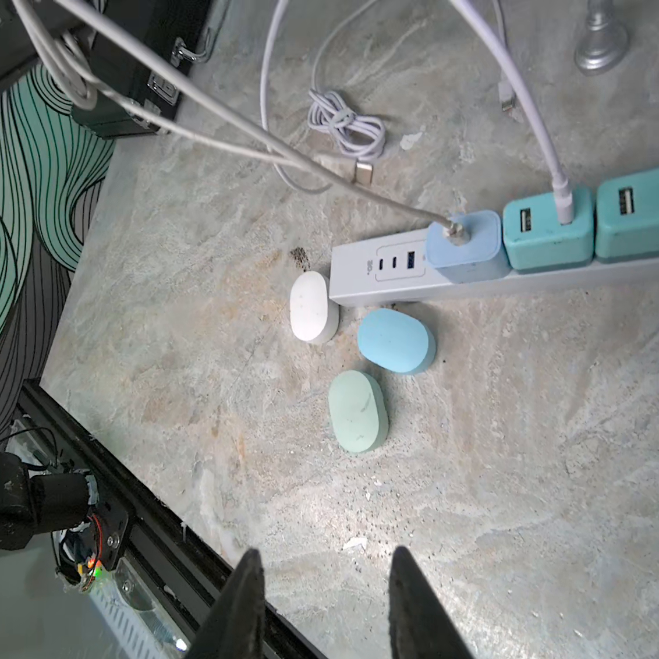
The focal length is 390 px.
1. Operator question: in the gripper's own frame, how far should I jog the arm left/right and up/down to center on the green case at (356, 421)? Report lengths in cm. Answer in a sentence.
Aligning the claw with the green case at (356, 421) in the gripper frame takes 2.8 cm to the right and 9.1 cm down.
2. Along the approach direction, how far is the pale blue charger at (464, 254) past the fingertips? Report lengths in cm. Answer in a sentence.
The along-axis distance from the fingertips to the pale blue charger at (464, 254) works out to 16.1 cm.
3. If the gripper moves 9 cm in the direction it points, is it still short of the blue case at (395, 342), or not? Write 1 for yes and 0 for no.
1
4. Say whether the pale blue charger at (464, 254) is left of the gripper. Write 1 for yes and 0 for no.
0
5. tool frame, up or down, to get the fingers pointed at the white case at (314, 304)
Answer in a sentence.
In the tool frame, pointing straight at the white case at (314, 304) requires the gripper to move down.
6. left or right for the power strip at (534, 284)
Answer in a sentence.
To bring the tool in line with the power strip at (534, 284), nudge it right.
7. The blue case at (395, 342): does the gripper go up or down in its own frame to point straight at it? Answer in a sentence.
To aim directly at the blue case at (395, 342), the end effector must shift, in its own frame, down.
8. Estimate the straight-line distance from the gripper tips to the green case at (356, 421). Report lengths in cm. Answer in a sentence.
The green case at (356, 421) is located 20.0 cm from the end effector's fingertips.
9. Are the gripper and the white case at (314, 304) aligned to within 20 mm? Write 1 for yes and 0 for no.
0
